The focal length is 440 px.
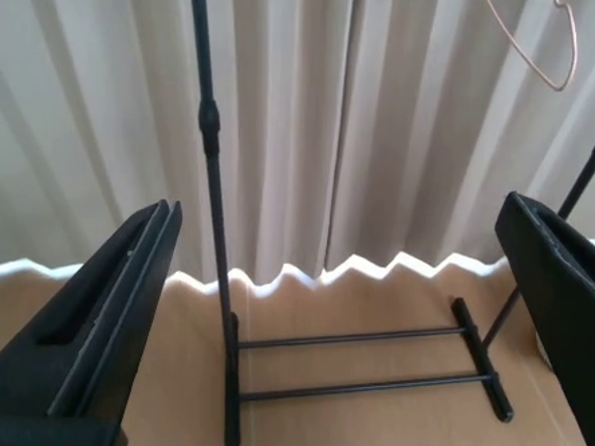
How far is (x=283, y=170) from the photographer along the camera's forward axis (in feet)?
4.131

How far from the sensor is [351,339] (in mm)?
1373

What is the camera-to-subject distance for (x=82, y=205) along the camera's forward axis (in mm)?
1283

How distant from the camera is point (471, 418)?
120.9 cm

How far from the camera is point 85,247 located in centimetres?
140.3

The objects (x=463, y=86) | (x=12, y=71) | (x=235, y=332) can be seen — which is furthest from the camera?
(x=235, y=332)

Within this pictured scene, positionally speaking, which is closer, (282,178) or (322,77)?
(322,77)

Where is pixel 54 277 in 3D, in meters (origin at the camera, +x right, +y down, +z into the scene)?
(-0.833, 0.188, 1.516)

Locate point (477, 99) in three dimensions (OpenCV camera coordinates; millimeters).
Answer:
(478, -328, 1164)

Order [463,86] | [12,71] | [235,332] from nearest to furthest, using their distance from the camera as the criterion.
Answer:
[12,71]
[463,86]
[235,332]

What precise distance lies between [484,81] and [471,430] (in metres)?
0.937

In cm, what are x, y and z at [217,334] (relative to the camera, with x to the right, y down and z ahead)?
(-25.0, 34.7, 138.0)

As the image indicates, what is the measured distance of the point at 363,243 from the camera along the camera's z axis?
1526 millimetres

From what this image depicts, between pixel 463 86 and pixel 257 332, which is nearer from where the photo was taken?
pixel 463 86

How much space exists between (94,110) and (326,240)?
75.1 cm

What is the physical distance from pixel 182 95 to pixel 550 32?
917mm

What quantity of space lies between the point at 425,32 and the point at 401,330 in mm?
883

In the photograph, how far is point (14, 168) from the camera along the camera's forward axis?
3.920 feet

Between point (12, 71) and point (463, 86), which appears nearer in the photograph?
point (12, 71)

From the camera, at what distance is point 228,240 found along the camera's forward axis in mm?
1404

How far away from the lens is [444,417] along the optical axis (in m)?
1.210

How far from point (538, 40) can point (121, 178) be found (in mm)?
1137

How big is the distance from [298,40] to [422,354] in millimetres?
972
